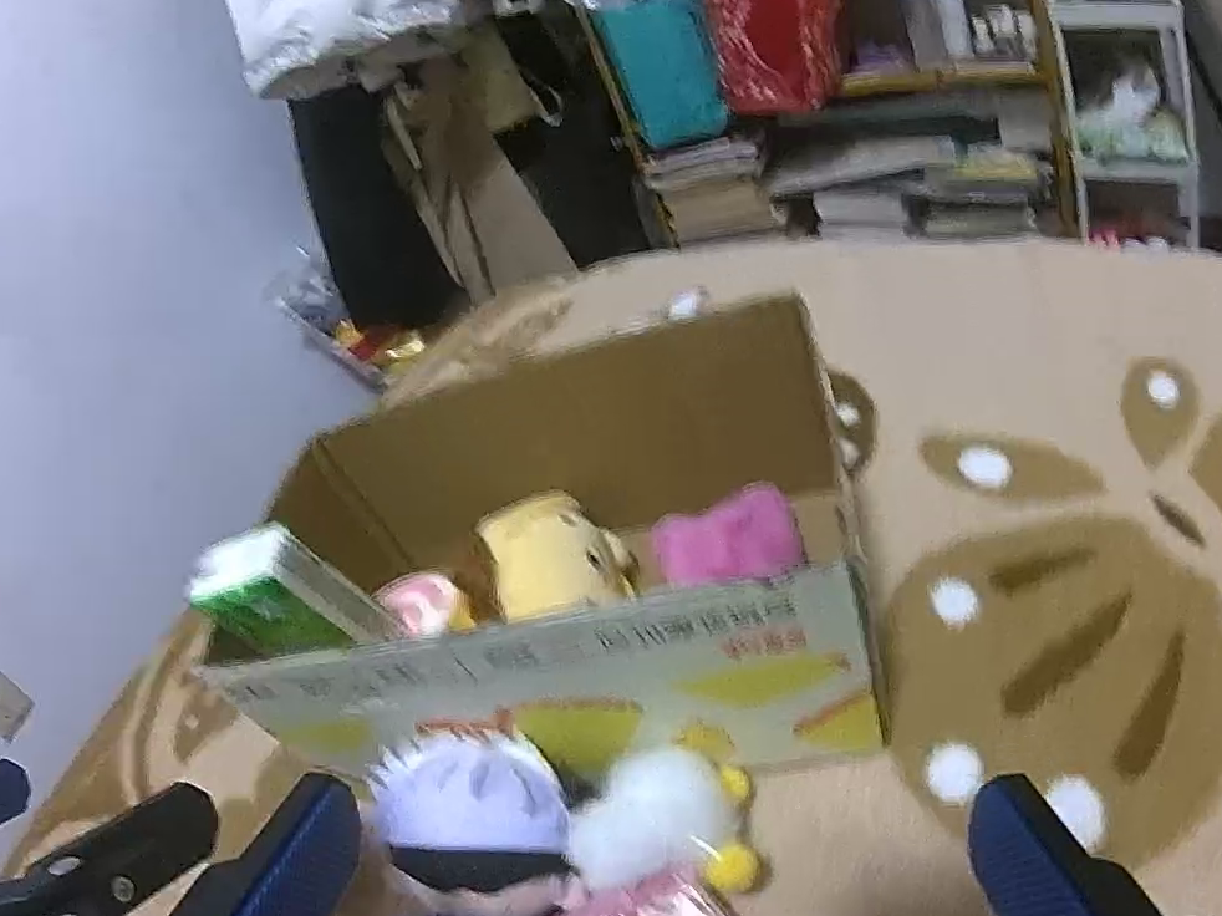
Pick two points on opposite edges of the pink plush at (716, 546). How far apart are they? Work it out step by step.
Actual span ≈ 6.4 cm
Opposite edges: (655, 567), (797, 520)
Span in the image = sqrt((797 - 655)^2 + (567 - 520)^2) = 150 px
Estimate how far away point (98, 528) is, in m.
1.00
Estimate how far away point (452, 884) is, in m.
0.24
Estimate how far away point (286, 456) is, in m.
1.30
